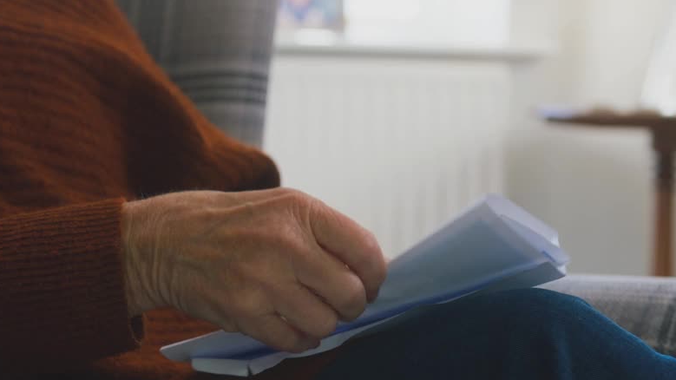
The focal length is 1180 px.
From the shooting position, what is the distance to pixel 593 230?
252cm

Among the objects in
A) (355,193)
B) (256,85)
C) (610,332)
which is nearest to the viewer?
(610,332)

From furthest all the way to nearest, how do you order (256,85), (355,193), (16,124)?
(355,193), (256,85), (16,124)

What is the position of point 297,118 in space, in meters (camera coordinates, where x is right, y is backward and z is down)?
(-0.08, -2.29, -0.14)

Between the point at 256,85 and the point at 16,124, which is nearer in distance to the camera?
the point at 16,124

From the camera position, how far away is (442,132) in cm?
238

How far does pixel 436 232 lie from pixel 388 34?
6.65 feet

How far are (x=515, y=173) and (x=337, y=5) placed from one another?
515 millimetres

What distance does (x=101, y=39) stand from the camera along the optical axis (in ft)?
3.49

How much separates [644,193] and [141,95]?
167 centimetres

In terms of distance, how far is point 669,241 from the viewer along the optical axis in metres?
2.18

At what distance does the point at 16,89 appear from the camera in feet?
3.16

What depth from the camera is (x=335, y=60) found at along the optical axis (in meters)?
2.32

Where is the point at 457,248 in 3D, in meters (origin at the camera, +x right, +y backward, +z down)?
(0.07, -0.64, 0.03)

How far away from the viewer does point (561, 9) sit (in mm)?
2484

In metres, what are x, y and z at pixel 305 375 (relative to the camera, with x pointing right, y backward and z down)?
(-0.02, -0.71, 0.11)

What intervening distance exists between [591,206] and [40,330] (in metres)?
1.97

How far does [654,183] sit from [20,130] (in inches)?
59.2

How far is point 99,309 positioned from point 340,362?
142 mm

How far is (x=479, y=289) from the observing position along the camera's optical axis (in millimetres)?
695

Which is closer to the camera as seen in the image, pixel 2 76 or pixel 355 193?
pixel 2 76

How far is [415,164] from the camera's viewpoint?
7.77 feet
